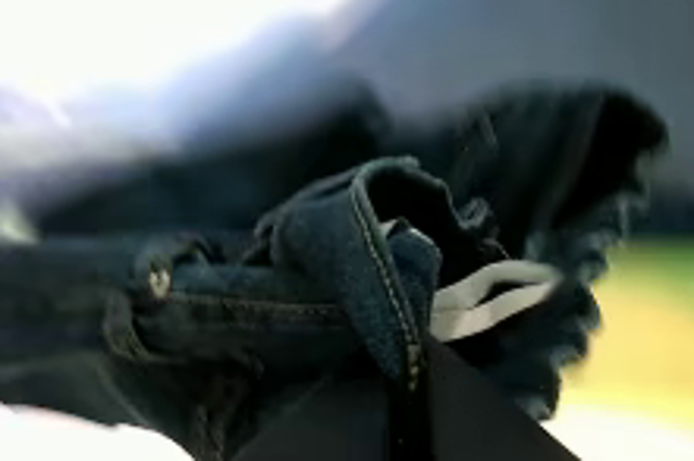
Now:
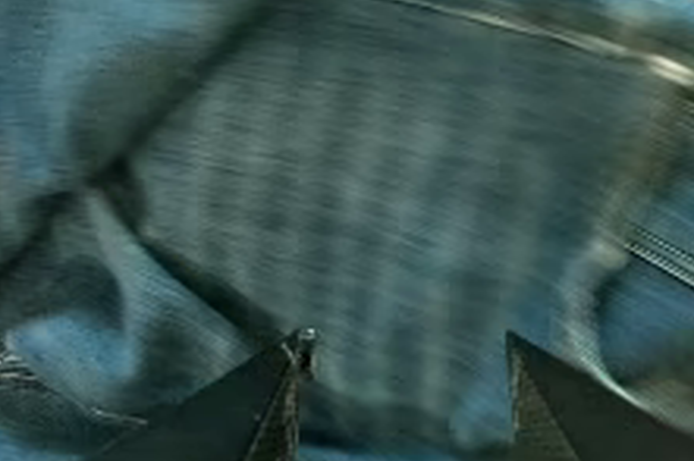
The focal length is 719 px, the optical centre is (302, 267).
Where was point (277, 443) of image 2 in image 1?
on the gripper
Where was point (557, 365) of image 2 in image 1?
on the gripper
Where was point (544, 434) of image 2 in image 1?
on the gripper
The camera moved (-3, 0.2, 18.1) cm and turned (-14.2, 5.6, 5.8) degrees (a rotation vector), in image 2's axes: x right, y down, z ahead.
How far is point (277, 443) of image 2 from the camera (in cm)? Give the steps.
In image 1: it moves with the camera, so can't triangulate
Depth by eye: about 14.1 cm
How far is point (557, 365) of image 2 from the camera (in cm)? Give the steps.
In image 1: it moves with the camera, so can't triangulate
Depth by eye: about 14.2 cm
